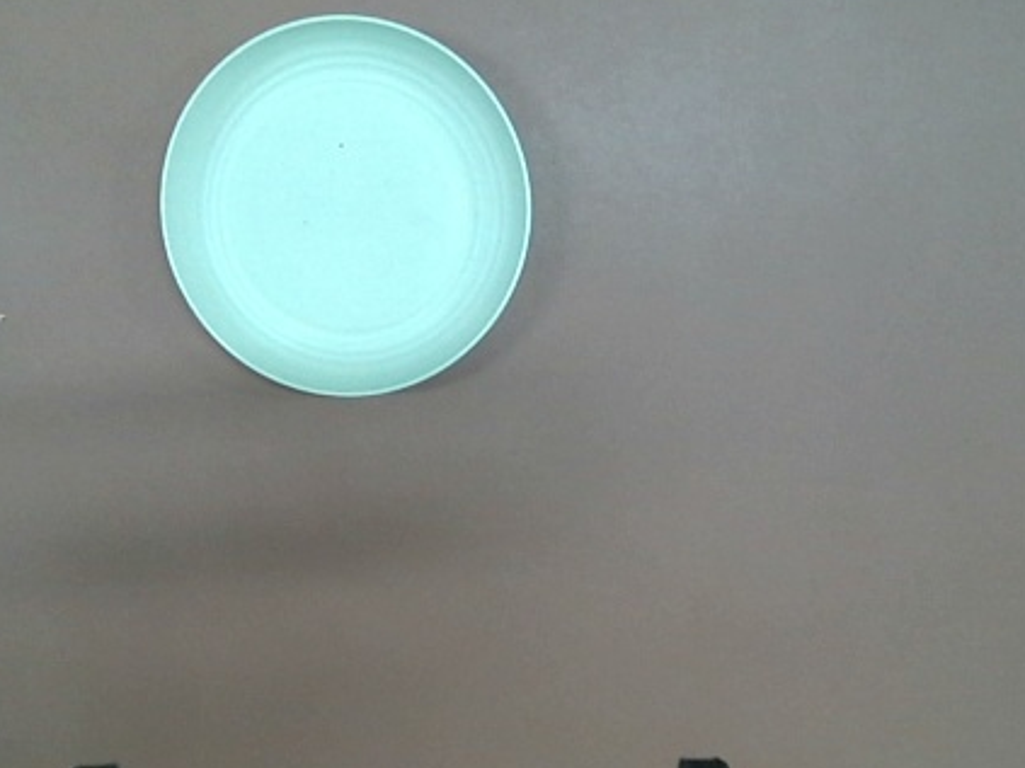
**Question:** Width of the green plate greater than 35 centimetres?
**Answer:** no

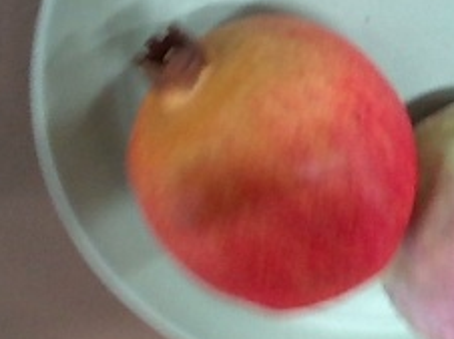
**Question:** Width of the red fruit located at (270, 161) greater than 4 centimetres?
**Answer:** yes

